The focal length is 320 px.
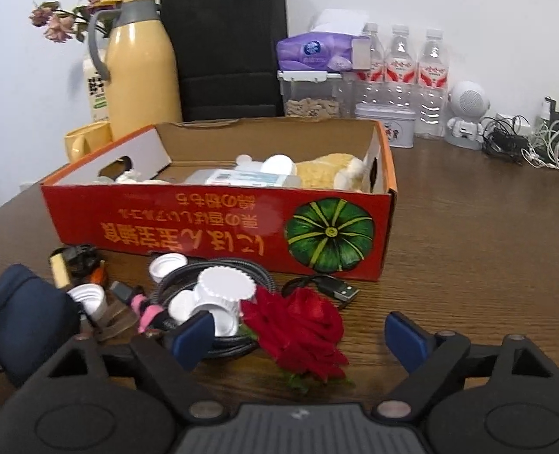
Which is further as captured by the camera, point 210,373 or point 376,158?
point 376,158

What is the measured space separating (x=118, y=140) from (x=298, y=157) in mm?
245

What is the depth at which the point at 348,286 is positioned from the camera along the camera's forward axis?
211 mm

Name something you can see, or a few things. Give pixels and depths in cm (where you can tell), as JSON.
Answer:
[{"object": "red cardboard box", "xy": [215, 227], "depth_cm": 22.8}, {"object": "USB plug", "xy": [337, 290], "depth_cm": 20.8}, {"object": "navy pouch", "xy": [25, 317]}]

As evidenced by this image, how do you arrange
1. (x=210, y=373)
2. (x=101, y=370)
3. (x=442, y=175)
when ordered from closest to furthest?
(x=101, y=370) → (x=210, y=373) → (x=442, y=175)

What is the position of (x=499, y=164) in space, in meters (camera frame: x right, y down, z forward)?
(0.382, -0.115, 0.457)

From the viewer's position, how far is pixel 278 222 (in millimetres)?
213

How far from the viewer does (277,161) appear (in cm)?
25.8

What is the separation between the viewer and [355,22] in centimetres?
47.7

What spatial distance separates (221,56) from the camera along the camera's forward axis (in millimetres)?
544

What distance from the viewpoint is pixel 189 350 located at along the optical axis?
10.9cm

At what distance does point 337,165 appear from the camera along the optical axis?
0.287 meters

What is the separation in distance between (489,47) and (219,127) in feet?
1.837

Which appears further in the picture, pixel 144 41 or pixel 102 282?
pixel 144 41

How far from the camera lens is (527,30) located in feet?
1.374

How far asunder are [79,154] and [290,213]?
0.442 meters

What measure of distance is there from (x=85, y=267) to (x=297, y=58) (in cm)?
44.8

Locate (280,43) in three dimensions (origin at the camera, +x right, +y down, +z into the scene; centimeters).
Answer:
(-0.3, -32.0, 49.2)
